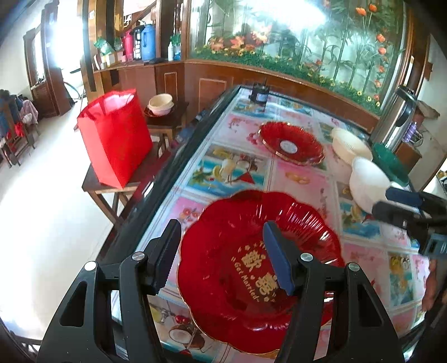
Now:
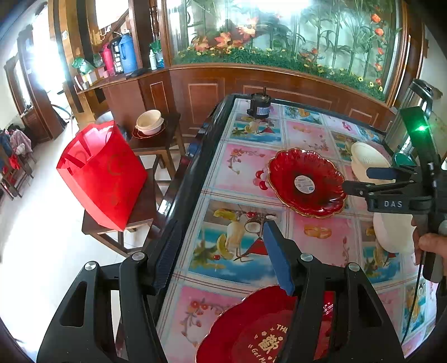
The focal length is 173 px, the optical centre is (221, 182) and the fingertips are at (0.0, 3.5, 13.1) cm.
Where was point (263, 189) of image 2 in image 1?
[254, 143]
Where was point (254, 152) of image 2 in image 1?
[250, 122]
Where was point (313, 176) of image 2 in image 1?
[296, 142]
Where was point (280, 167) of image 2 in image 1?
[269, 130]
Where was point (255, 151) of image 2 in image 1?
[251, 121]
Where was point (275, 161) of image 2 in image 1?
[265, 125]
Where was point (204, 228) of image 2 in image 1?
[204, 159]
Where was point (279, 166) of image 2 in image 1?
[268, 129]
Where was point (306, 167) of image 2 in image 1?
[290, 135]
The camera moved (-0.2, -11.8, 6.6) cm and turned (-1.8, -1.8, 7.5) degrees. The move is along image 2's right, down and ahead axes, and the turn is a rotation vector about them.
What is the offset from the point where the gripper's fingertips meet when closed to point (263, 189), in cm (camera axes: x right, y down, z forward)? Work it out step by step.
In image 1: (254, 143)
Lens distortion: small
Corrected for the turn = (254, 143) rotated by (1.8, 1.8, -7.5) degrees = (254, 133)
Shift in y = 133 - 189 = -56 px
Pixels from centre = 133 - 182 = -49 px
Depth = (focal length * move down - pixels from centre * move ahead) / shift = (173 * (-11.8) - (-49) * 6.6) / (-56) = (-2041.4 - (-323.4)) / (-56) = -1718 / (-56) = 30.7 cm
Right of the camera ≈ 7.6 cm
Down from the camera ≈ 1.2 cm
Offset = (right, down, depth) - fingertips = (7.6, 1.2, 30.7) - (0.0, 3.5, 13.1) = (7.6, -2.3, 17.6) cm
If I closed now, would that point be between the fingertips? no
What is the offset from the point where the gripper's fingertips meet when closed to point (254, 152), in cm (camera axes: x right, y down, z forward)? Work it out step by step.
In image 1: (250, 122)
Lens distortion: too large to triangulate
Depth ≈ 36.0 cm
Right of the camera ≈ 7.1 cm
Down from the camera ≈ -6.5 cm
Offset = (right, down, depth) - fingertips = (7.1, -6.5, 36.0) - (0.0, 3.5, 13.1) = (7.1, -10.0, 22.9) cm
If I closed now, would that point be between the fingertips? no
